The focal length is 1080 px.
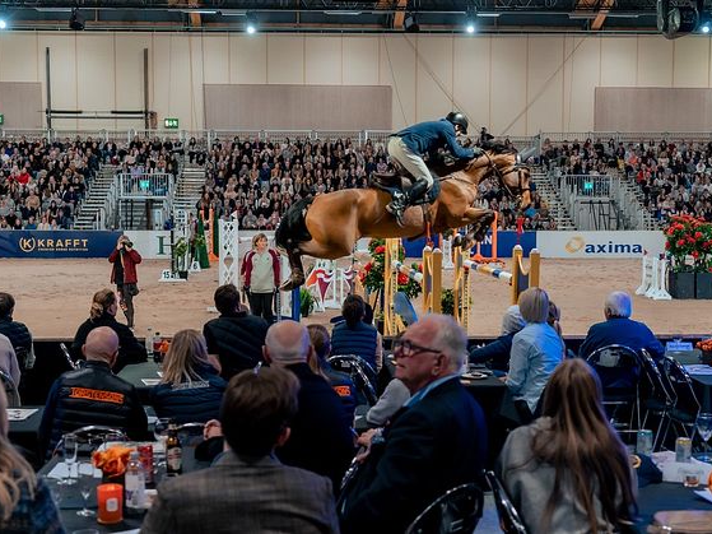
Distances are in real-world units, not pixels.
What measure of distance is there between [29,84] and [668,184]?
1987 centimetres

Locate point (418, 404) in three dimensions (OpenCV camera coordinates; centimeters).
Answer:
(20, 45, 350)

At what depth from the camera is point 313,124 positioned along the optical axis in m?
34.6

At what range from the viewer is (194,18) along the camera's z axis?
33441 mm

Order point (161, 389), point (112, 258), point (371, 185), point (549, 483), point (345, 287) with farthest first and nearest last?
point (345, 287) → point (112, 258) → point (371, 185) → point (161, 389) → point (549, 483)

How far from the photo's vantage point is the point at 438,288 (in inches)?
408

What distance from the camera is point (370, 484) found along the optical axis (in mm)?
3513

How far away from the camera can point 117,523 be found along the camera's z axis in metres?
3.75

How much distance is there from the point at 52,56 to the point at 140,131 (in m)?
3.69

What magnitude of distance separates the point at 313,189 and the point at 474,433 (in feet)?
84.0

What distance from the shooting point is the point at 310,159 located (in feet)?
101

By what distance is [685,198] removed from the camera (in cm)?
3096

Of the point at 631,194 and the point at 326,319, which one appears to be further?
the point at 631,194

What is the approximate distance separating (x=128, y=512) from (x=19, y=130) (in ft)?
106

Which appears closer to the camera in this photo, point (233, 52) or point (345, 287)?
point (345, 287)

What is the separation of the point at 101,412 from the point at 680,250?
1497 centimetres

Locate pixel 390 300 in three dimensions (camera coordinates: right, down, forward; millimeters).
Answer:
(407, 391, 12775)

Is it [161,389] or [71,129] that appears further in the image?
[71,129]

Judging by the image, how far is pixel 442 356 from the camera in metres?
3.65

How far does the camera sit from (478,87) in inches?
1357

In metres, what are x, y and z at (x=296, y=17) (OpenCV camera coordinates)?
(-1.88, -7.85, 34.13)

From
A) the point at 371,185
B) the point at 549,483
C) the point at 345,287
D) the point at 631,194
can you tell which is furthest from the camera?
the point at 631,194

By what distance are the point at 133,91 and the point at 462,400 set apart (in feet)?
106
